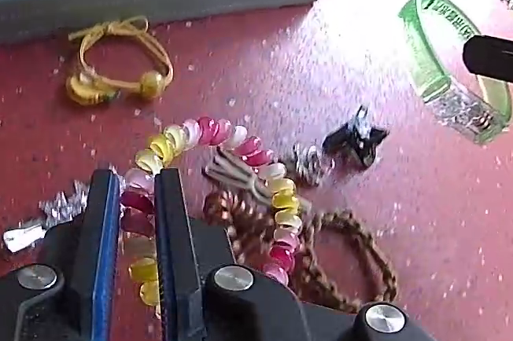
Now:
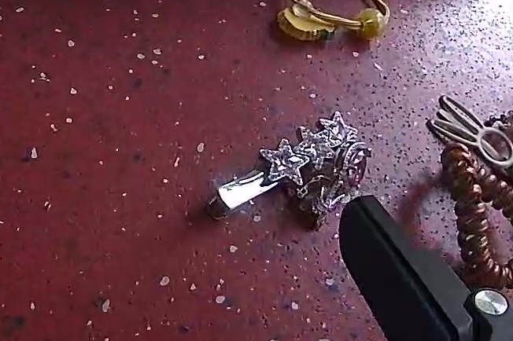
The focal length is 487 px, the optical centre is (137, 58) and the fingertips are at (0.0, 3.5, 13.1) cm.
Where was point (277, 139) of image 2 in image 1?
[56, 192]
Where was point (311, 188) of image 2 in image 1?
[85, 231]
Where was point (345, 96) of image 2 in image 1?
[123, 151]
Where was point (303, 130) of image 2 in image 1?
[77, 184]
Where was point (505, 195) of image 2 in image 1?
[275, 229]
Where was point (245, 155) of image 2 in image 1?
[32, 206]
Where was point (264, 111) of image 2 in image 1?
[49, 168]
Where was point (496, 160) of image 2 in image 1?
[267, 200]
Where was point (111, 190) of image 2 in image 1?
out of view
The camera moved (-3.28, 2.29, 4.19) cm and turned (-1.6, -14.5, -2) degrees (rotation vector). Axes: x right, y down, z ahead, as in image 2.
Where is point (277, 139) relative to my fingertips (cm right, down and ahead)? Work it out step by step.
In image 1: (56, 192)
Lens distortion: too large to triangulate
Depth ≈ 16.5 cm
Right of the camera ≈ 4.9 cm
Down from the camera ≈ 2.9 cm
From the fingertips = (right, down, depth) - fingertips = (4.9, 2.9, 16.5) - (0.0, 3.5, 13.1) = (4.9, -0.6, 3.4) cm
Between the fingers? no
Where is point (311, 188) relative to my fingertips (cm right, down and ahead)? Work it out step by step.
In image 1: (85, 231)
Lens distortion: too large to triangulate
Depth ≈ 14.5 cm
Right of the camera ≈ 5.6 cm
Down from the camera ≈ 4.1 cm
From the fingertips = (right, down, depth) - fingertips = (5.6, 4.1, 14.5) - (0.0, 3.5, 13.1) = (5.6, 0.6, 1.4) cm
Between the fingers? no
